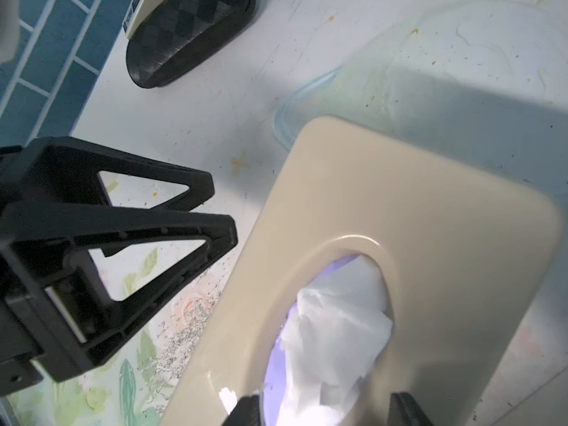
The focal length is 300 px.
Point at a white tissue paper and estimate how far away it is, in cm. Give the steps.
Pixel: (337, 330)
Edges: (281, 335), (369, 372)
Size in the image = √((369 - 281)² + (372 - 335)²) = 95 px
Actual size ≈ 3.5 cm
Depth = focal length × actual size / size in the image = 300 × 3.5 / 95 = 11.1 cm
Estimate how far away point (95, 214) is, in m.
0.114
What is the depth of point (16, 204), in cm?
10.5
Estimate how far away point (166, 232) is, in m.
0.131
